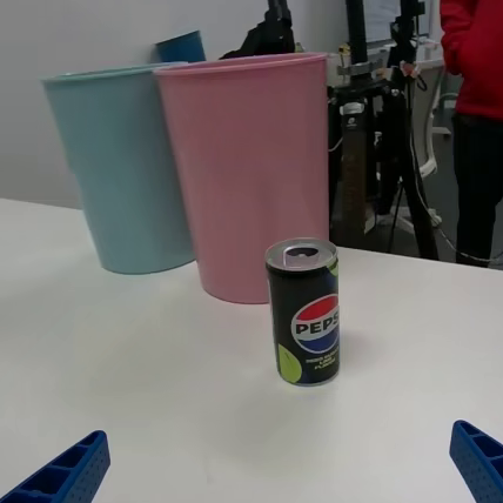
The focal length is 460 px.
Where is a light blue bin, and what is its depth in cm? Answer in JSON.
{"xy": [118, 163], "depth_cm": 49.2}
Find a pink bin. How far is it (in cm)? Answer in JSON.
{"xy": [249, 170], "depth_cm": 40.5}
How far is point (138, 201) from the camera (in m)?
0.517
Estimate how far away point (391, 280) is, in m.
0.497
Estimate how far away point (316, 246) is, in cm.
34.2
